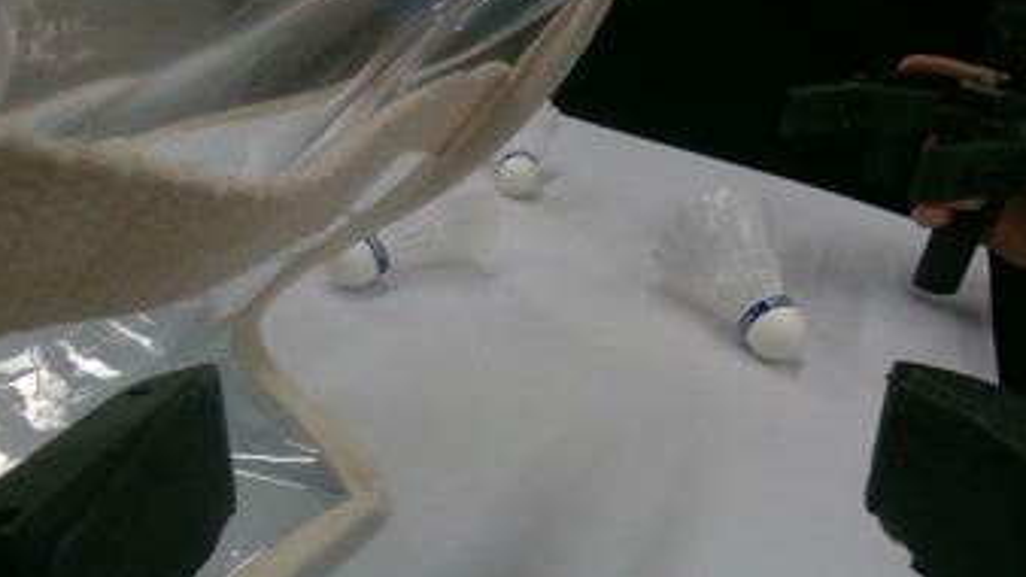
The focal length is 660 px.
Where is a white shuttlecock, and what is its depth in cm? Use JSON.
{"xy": [711, 253], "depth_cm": 30.8}
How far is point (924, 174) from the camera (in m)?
0.266
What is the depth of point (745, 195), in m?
0.313
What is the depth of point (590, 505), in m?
0.204
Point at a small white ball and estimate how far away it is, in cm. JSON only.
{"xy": [778, 332], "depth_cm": 28.6}
